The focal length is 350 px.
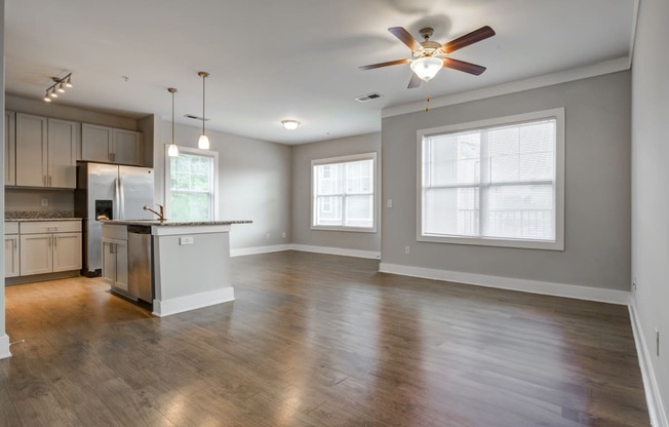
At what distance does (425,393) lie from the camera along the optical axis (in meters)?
2.07

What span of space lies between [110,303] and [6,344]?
151cm

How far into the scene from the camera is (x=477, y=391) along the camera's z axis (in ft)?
6.88

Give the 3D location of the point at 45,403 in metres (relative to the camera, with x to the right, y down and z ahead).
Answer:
(-1.60, 1.06, 1.95)

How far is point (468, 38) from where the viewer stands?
292cm

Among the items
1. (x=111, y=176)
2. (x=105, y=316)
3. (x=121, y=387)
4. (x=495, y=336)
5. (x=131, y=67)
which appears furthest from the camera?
(x=111, y=176)

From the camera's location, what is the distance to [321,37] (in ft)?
11.4

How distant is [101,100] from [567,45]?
6294mm

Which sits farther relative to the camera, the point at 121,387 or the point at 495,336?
the point at 495,336

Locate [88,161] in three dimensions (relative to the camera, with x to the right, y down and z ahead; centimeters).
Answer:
(-392, -83, 561)

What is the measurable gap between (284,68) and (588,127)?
368 cm

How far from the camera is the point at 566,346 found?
278cm

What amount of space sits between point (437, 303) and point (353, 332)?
1.37 m

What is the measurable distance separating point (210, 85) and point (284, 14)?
216 centimetres

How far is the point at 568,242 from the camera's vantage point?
169 inches

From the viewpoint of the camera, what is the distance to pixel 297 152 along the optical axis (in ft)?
30.3

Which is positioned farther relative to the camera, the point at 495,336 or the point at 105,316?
the point at 105,316

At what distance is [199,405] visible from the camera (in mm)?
1942

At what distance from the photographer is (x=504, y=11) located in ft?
9.89

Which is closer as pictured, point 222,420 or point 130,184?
point 222,420

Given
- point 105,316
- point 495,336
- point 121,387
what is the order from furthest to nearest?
point 105,316
point 495,336
point 121,387

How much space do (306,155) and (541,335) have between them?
22.9ft

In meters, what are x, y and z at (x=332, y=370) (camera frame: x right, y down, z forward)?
(-0.01, 1.06, 2.37)
